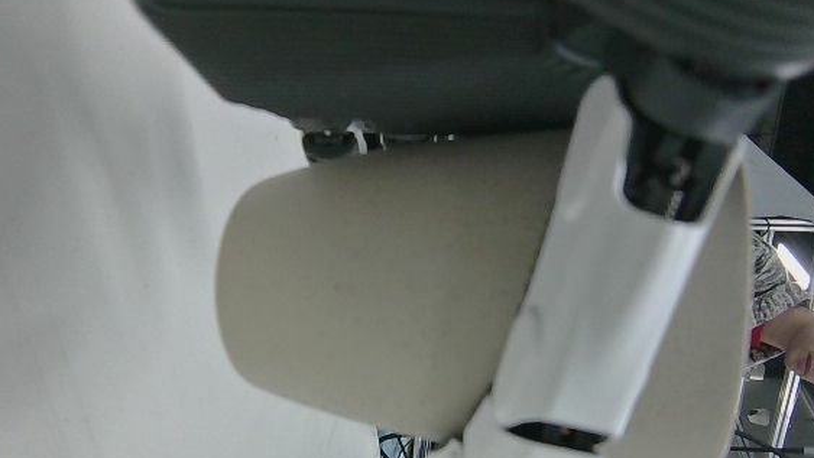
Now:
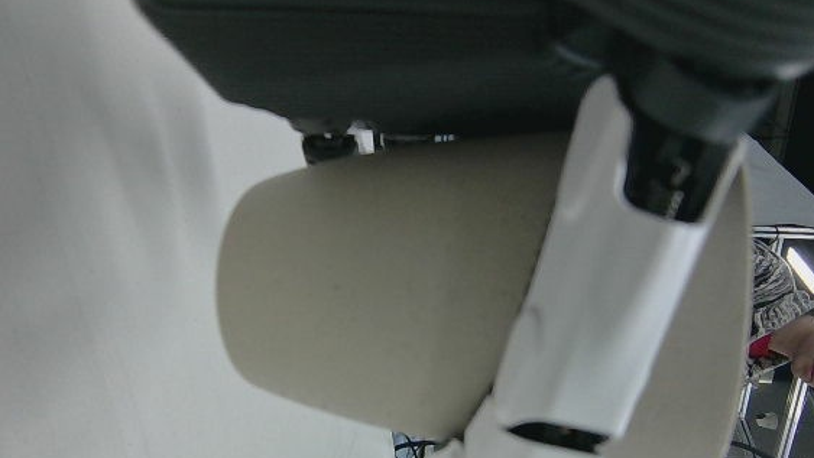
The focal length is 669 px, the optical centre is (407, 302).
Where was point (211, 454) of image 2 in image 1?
[168, 437]
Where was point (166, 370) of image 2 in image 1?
[112, 342]
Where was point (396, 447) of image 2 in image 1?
[381, 438]
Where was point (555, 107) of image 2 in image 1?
on the gripper
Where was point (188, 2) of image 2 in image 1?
on the gripper
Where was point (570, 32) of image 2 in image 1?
on the gripper
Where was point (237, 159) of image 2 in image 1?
[195, 117]
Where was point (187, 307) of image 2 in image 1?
[136, 273]
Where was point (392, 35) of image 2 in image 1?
on the gripper
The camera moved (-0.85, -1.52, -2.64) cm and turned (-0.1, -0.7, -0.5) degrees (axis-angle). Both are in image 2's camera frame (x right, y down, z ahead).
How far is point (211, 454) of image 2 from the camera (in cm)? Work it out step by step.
In image 1: (168, 437)
Lens distortion: small
Corrected for the turn = (168, 437) rotated by (0.1, 0.7, 0.5) degrees = (176, 433)
Disparity in x = 176 - 211 = -35 px
Pixels from centre = 176 - 407 = -231 px
Depth = (focal length × move right - pixels from centre × move ahead) / disparity = (669 × (-0.85) - (-231) × (-2.64)) / (-35) = (-568.65 - 609.84) / (-35) = -1178.49 / (-35) = 33.7 cm
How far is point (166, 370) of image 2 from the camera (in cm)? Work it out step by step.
In image 1: (112, 342)
Lens distortion: small
Corrected for the turn = (112, 342) rotated by (0.1, 0.7, 0.5) degrees = (121, 338)
Disparity in x = 121 - 166 = -45 px
Pixels from centre = 121 - 407 = -286 px
Depth = (focal length × move right - pixels from centre × move ahead) / disparity = (669 × (-0.85) - (-286) × (-2.64)) / (-45) = (-568.65 - 755.04) / (-45) = -1323.69 / (-45) = 29.4 cm
